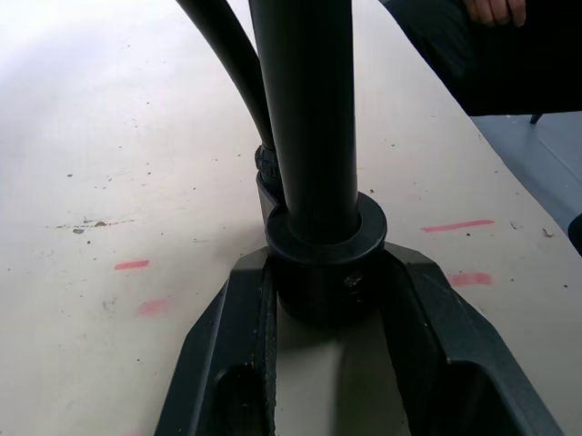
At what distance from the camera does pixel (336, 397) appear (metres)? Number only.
0.083
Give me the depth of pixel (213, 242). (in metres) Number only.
0.120
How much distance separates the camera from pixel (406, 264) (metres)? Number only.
0.076
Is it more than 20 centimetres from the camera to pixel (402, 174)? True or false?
False.
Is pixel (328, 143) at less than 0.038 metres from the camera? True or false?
False.
